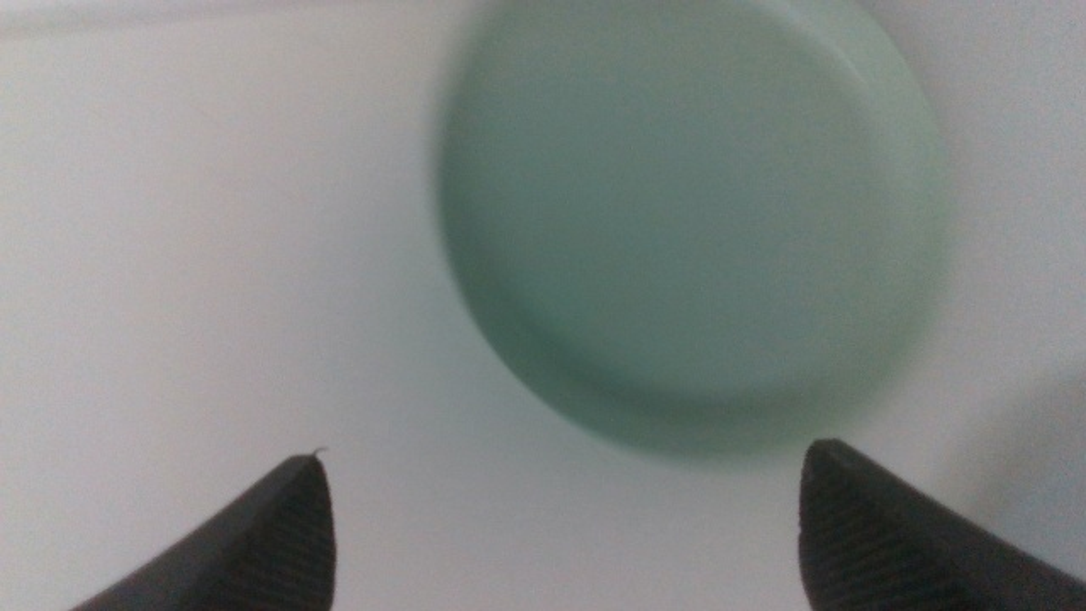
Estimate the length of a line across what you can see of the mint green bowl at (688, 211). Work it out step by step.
Physical size ≈ 19.4 cm
Edges: (442, 228), (944, 228)
Size in the image = 944 − 442 = 502 px
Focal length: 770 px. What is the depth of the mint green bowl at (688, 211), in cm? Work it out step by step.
Depth = focal length × physical size / size in the image = 770 × 19.4 / 502 = 29.8 cm
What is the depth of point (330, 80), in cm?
27.9
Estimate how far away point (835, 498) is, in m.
0.105
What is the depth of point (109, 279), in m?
0.265
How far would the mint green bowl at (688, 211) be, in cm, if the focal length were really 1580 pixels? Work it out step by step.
Depth = focal length × physical size / size in the image = 1580 × 19.4 / 502 = 61.1 cm
